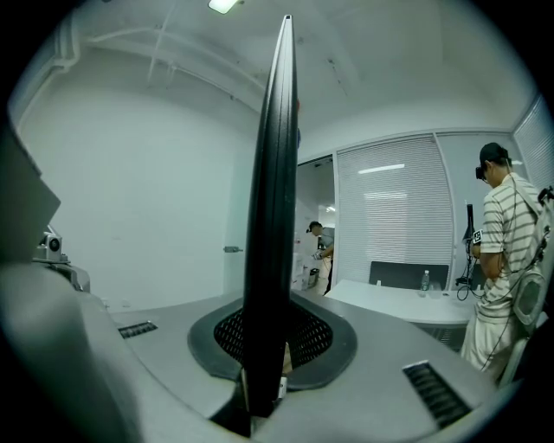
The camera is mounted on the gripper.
- Need depth of the whiteboard at (273,172) from the camera. Round it.
- Somewhere near 7 cm.
- Need depth of the spot at pixel (307,99) from the camera. Round it.
- Somewhere near 179 cm.
- Need depth of the spot at pixel (233,285) from the camera. Round it.
- Somewhere near 151 cm.
- Need depth of the spot at pixel (344,148) from the camera. Round it.
- Somewhere near 142 cm.
- Need depth of the spot at pixel (222,237) from the camera. Round it.
- Somewhere near 147 cm.
- Need depth of the spot at pixel (388,185) from the camera. Round it.
- Somewhere near 113 cm.
